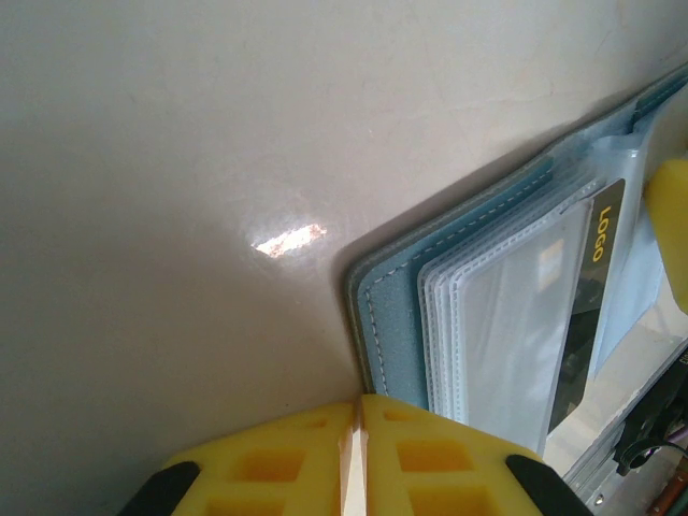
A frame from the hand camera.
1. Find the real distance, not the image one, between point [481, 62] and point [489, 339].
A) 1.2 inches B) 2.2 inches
B)
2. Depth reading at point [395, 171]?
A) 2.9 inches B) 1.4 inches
A)
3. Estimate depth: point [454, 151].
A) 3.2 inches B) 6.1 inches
A)
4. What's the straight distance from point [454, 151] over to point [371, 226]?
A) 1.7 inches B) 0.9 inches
B)
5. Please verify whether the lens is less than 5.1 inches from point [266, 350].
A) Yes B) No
A)
